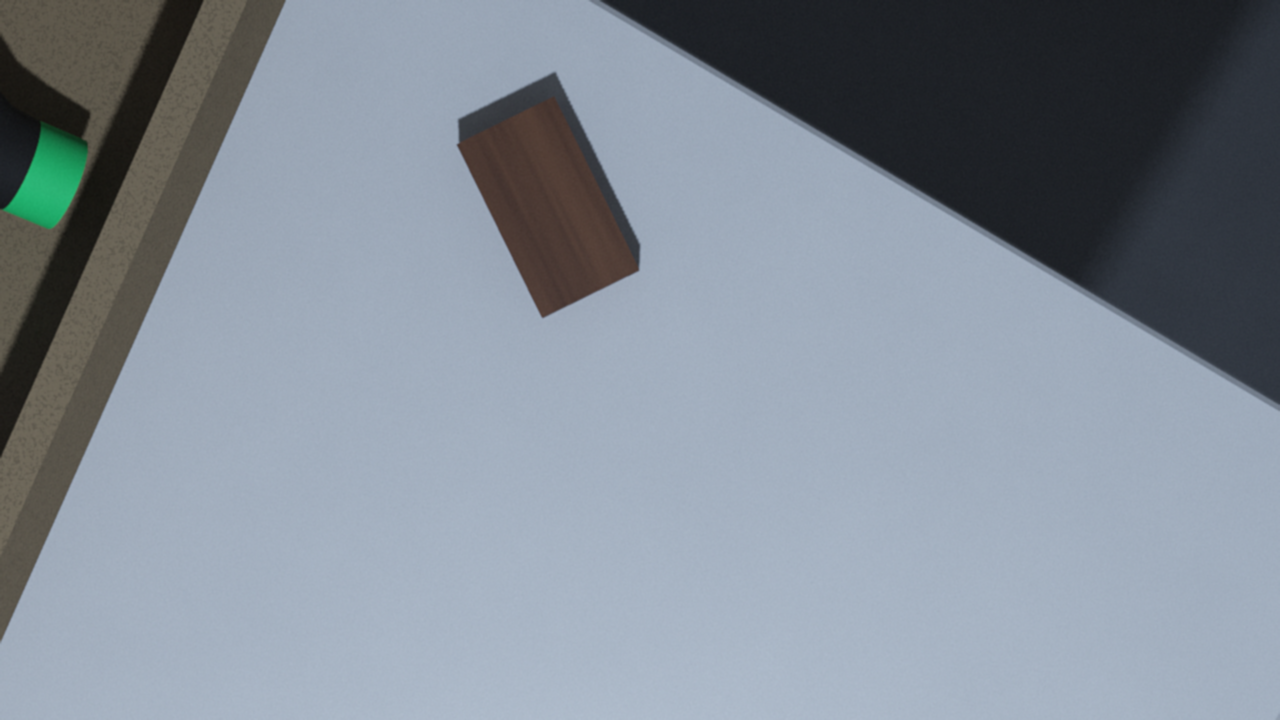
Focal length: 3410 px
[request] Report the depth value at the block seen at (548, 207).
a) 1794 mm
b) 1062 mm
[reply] b) 1062 mm
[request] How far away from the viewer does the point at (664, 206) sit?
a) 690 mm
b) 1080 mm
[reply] b) 1080 mm
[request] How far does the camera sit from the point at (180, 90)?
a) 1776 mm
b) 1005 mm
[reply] b) 1005 mm
